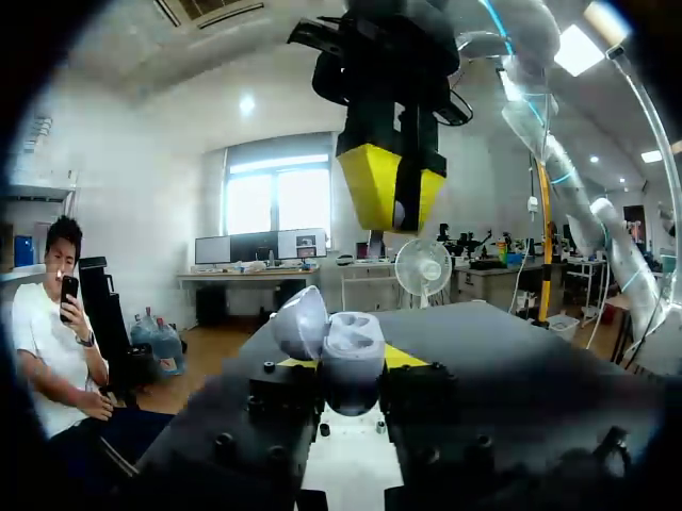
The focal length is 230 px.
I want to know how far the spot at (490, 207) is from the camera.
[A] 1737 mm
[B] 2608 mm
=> B
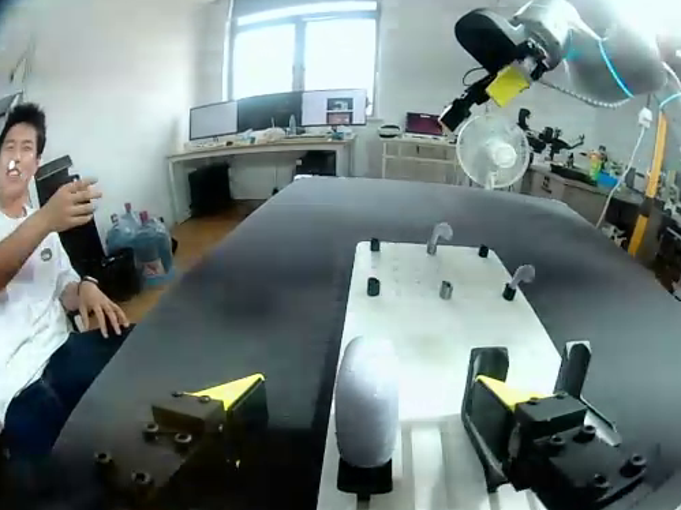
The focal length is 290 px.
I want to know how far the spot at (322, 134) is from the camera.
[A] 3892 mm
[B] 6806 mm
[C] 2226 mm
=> C
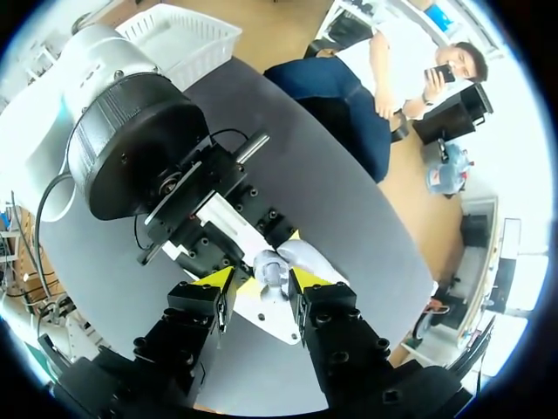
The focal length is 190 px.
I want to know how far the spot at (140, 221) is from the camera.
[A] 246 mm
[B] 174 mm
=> A
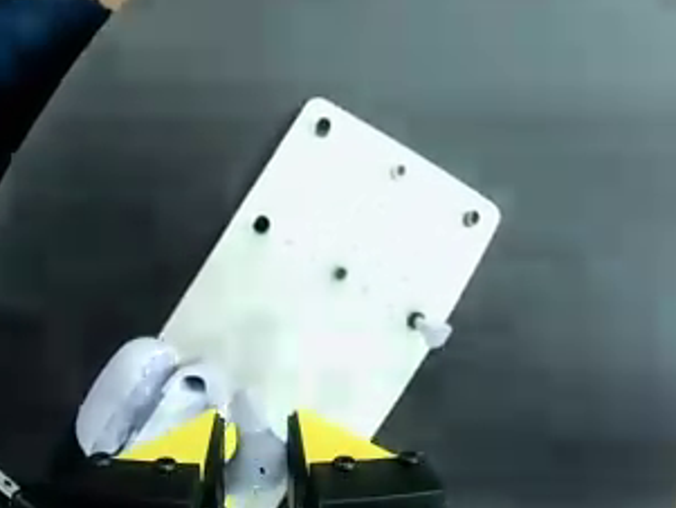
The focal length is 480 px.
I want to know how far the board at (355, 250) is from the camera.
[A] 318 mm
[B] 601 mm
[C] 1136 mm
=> A
